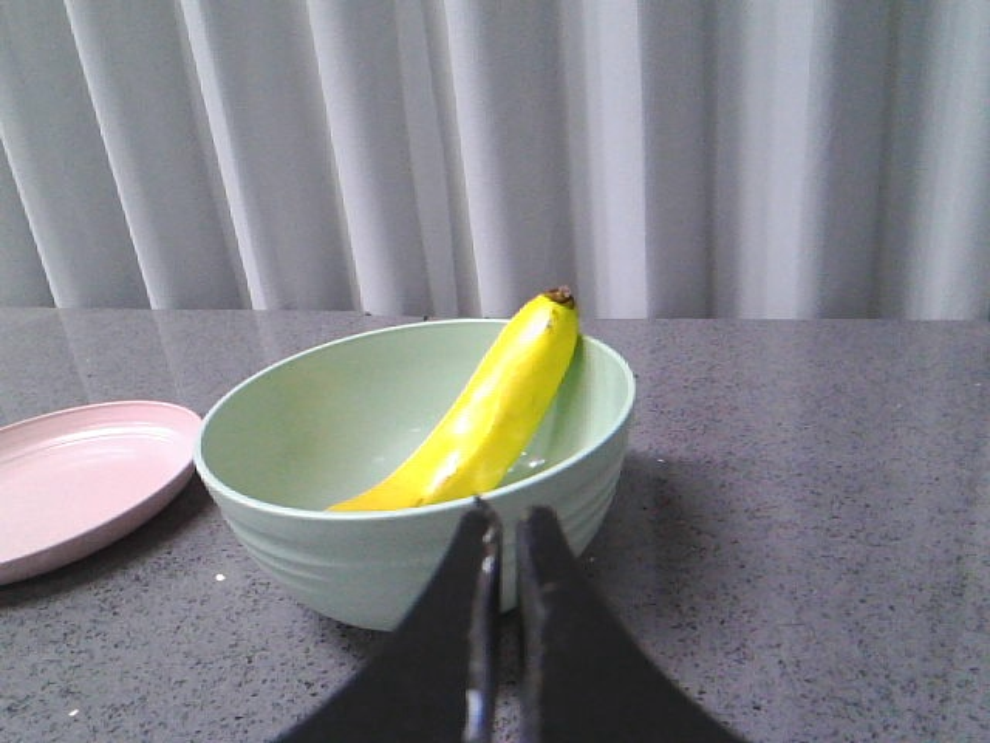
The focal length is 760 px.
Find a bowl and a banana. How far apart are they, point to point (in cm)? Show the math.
Bowl: at (320, 424), depth ≈ 41.5 cm
Banana: at (492, 418), depth ≈ 37.4 cm
Offset across the image ≈ 9.5 cm
Depth offset = 41.5 - 37.4 = 4.1 cm
Distance = sqrt(offset across the image^2 + depth offset^2) = sqrt(9.5^2 + 4.1^2) = 10.3 cm
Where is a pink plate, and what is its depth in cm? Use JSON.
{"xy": [87, 471], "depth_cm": 51.1}
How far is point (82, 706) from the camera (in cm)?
31.8
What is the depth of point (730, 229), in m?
0.66
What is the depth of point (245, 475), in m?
0.36
